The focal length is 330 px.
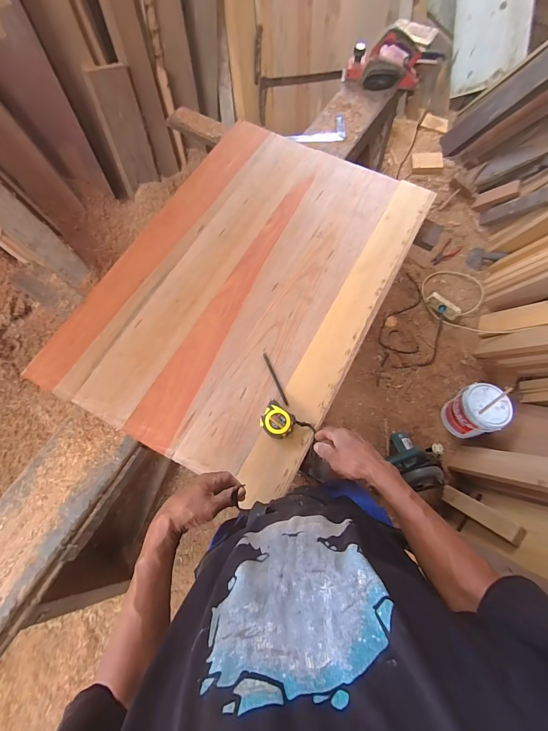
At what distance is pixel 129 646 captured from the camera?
0.39 m

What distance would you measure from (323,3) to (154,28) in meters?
0.70

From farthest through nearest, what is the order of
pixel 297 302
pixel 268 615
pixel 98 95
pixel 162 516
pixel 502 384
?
pixel 502 384 > pixel 98 95 > pixel 297 302 > pixel 162 516 > pixel 268 615

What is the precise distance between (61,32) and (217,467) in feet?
4.16

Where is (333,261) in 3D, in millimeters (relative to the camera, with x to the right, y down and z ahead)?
(158, -278, 884)

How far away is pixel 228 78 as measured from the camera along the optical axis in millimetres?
1338

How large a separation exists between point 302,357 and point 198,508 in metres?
0.41

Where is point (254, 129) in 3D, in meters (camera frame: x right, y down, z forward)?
(-0.062, -0.746, 1.041)

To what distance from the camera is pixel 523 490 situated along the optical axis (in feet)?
3.79

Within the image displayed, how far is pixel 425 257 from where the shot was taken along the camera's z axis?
5.393ft

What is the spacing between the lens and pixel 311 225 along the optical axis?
928 millimetres

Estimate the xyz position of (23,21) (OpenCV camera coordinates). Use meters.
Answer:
(-0.661, -0.908, 0.870)

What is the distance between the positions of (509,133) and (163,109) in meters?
1.61

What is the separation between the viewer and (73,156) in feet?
3.61

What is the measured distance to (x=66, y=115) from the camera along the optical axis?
1032mm

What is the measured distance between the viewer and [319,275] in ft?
2.85

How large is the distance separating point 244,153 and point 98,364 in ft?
2.48

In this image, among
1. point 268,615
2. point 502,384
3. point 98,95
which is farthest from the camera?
point 502,384

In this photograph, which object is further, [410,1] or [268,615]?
[410,1]

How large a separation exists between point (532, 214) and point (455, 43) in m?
1.04

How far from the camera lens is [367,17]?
4.582 feet

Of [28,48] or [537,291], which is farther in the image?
[537,291]

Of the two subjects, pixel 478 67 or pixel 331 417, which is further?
pixel 478 67
